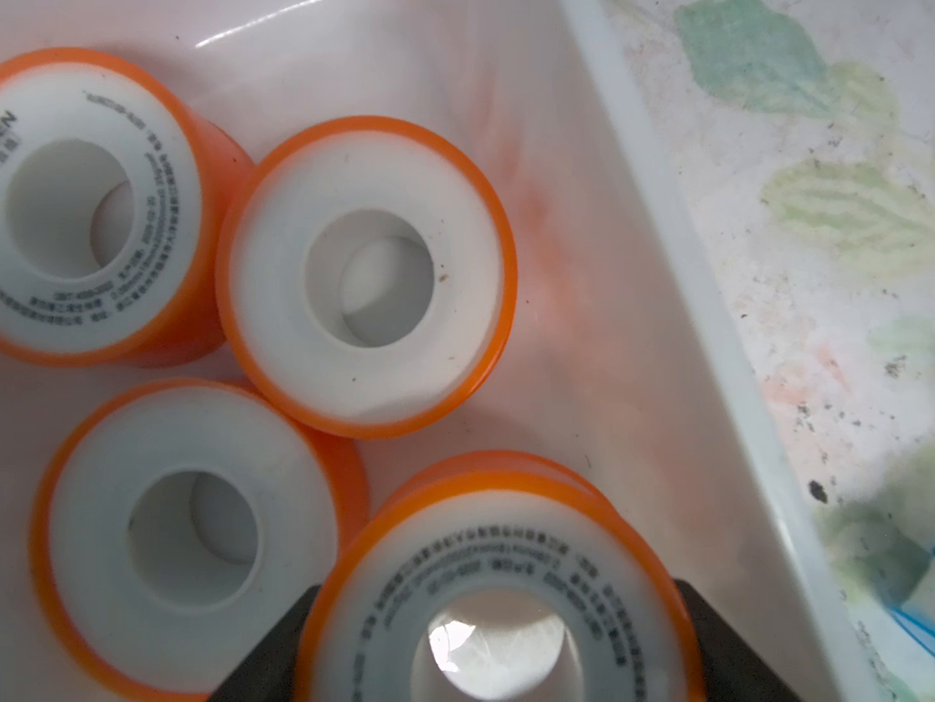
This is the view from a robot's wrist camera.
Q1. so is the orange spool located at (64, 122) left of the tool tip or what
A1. Yes

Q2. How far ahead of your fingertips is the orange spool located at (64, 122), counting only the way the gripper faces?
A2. About 4.8 cm

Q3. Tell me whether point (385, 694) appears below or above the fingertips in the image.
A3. Below

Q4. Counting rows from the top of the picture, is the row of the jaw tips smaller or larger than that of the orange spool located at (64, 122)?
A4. Larger

